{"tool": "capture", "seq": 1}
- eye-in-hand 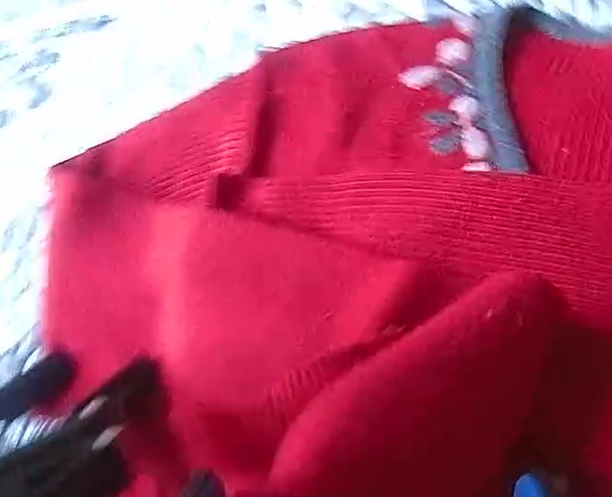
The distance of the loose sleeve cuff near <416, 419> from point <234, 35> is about 8.3 inches.
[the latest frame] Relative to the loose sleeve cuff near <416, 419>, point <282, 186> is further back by 3.1 inches.
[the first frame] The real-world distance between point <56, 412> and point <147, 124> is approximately 5.5 inches.
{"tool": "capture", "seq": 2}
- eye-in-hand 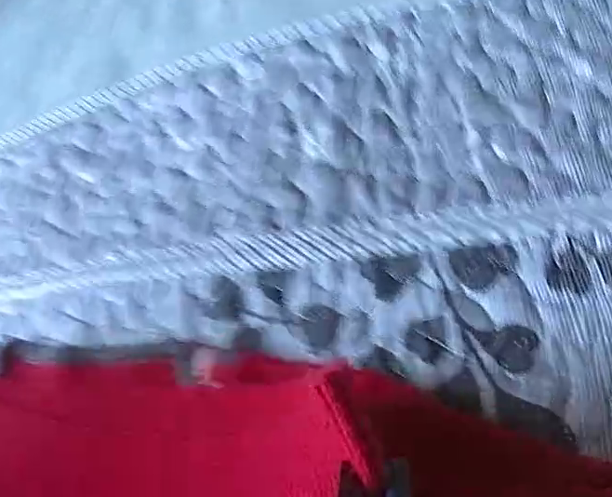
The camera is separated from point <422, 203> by 9.4 inches.
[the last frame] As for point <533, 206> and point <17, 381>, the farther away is point <17, 381>.
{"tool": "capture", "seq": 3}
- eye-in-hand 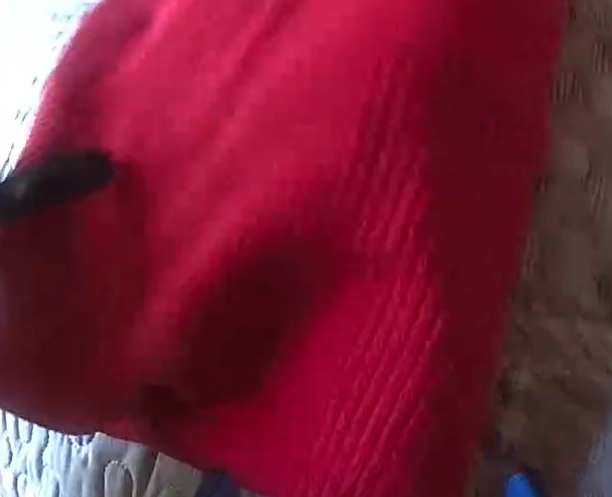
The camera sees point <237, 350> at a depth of 6.7 inches.
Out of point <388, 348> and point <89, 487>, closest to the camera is point <388, 348>.
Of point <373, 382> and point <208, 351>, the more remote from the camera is point <208, 351>.
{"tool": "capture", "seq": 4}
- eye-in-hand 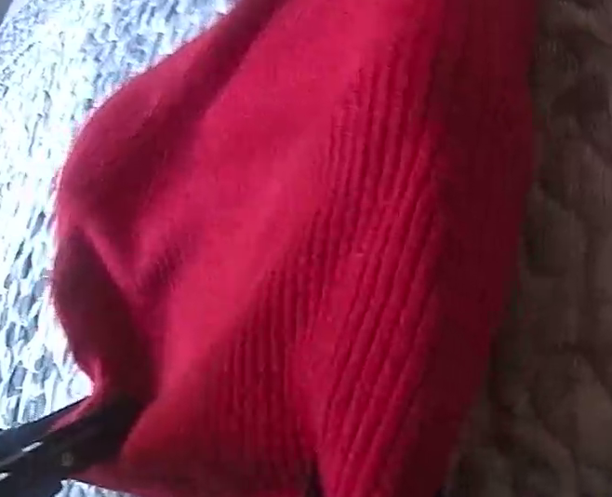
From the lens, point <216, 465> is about 6.1 inches away.
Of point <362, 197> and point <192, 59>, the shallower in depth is point <362, 197>.
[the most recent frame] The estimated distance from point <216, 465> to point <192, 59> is 7.3 inches.
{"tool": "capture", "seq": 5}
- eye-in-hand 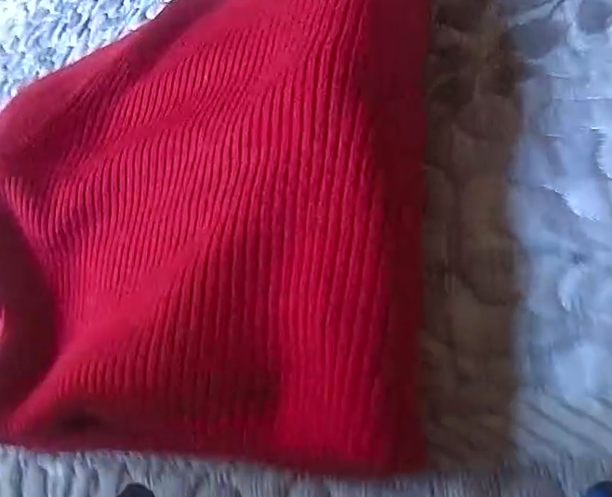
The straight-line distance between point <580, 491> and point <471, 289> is 2.7 inches.
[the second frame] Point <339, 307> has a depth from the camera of 9.2 inches.
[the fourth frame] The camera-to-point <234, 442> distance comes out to 5.9 inches.
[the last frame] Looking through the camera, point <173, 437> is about 6.8 inches away.
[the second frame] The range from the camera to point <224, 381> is 9.2 inches.
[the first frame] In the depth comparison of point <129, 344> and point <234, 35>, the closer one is point <129, 344>.
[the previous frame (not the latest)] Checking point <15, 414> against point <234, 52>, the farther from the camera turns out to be point <15, 414>.
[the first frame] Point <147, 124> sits 10.3 inches from the camera.
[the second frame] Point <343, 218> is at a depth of 10.1 inches.
